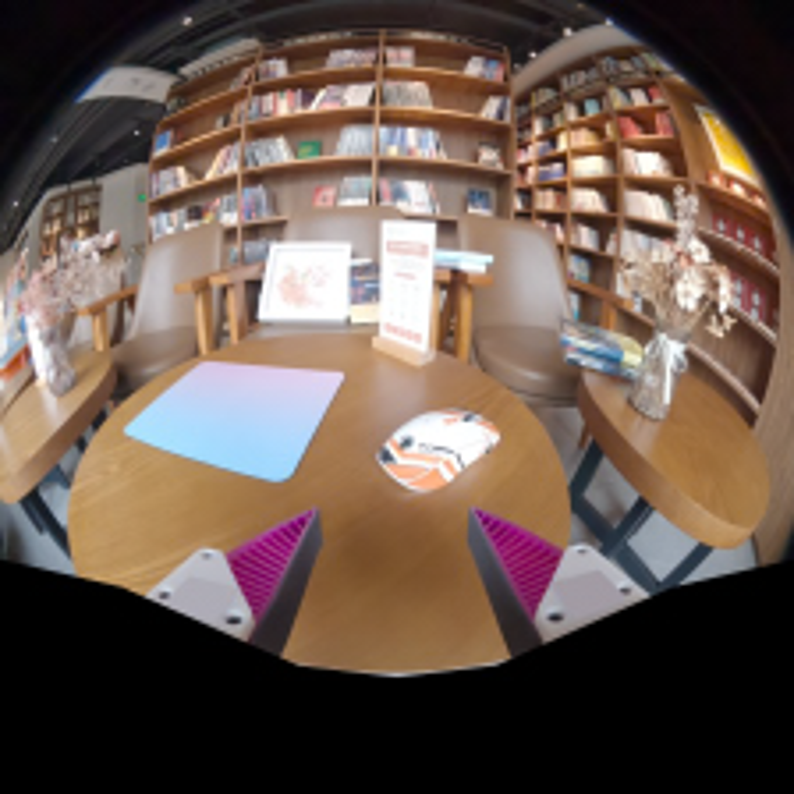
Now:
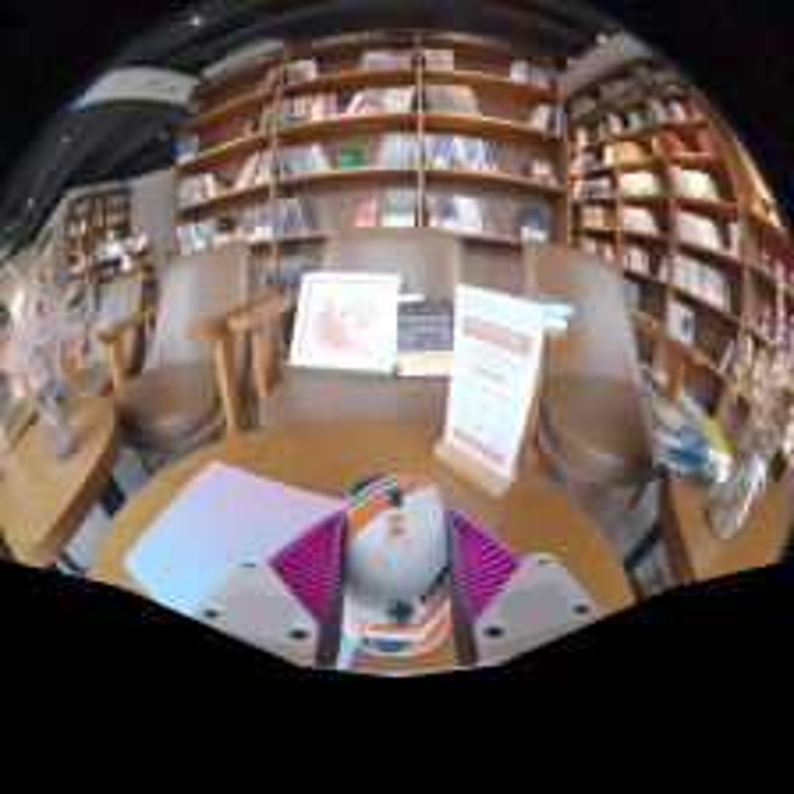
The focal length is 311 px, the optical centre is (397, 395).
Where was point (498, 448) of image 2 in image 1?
[415, 329]
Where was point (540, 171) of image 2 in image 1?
[487, 157]
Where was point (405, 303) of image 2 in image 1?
[356, 265]
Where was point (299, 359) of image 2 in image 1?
[266, 314]
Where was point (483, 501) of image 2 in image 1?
[408, 369]
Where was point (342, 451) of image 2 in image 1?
[302, 349]
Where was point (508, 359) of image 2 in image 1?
[415, 262]
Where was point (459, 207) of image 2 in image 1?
[409, 190]
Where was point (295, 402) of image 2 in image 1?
[264, 343]
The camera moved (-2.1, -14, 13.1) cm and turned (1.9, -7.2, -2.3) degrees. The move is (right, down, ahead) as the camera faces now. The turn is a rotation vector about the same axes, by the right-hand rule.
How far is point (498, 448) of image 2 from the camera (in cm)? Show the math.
Match in image 1: (415, 329)
Lens distortion: small
Corrected for the turn = (415, 329) rotated by (-1.9, 7.2, 2.3) degrees = (457, 340)
Parallax in y = 340 - 448 = -108 px
Pixels from centre = 340 - 395 = -55 px
Depth = (focal length * move down - pixels from centre * move ahead) / parallax = (311 * (-14) - (-55) * 13.1) / (-108) = (-4354 - (-720.5)) / (-108) = -3633.5 / (-108) = 33.6 cm
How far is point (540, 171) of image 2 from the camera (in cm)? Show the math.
Match in image 1: (487, 157)
Lens distortion: too large to triangulate
Estimated depth ~ 130.4 cm
